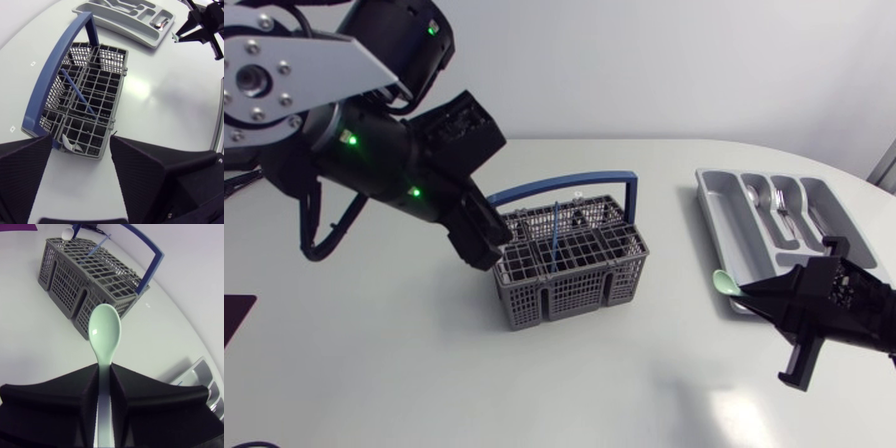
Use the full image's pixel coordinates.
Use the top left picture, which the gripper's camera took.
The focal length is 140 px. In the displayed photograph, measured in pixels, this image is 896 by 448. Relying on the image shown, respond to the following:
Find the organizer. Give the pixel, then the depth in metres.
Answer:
[129, 17], 0.427 metres

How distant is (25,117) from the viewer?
0.409 ft

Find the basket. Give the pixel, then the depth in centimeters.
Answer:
(89,86), 25.0 centimeters

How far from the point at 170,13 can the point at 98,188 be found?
27.17 inches

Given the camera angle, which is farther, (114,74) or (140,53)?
(140,53)

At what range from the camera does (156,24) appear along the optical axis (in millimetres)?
471

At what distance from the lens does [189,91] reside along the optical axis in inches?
14.83

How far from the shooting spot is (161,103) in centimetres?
36.2

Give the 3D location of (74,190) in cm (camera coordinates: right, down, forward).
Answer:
(-7.8, 18.4, 28.4)

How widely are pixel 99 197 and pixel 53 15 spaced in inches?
29.04

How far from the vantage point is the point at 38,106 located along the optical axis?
0.415ft

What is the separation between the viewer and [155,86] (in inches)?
14.91

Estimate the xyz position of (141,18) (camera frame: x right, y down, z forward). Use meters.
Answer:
(0.135, -0.359, 0.461)

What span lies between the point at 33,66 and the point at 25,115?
1.197ft

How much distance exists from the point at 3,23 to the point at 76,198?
2.405 ft

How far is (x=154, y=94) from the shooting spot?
1.216 feet

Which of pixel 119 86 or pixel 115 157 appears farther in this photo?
pixel 119 86

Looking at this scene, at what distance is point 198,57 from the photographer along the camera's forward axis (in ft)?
1.395

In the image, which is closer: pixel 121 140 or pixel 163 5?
pixel 121 140
